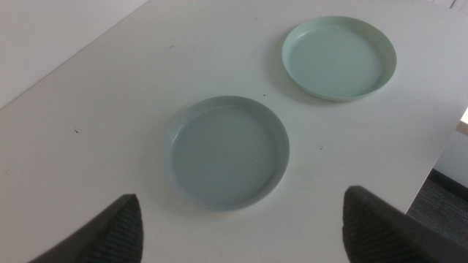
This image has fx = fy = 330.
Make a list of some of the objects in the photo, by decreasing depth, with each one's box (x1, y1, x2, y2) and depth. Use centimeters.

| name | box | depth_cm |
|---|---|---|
| light green round plate | [282, 16, 396, 101] | 59.3 |
| gray round plate | [163, 96, 289, 211] | 49.9 |

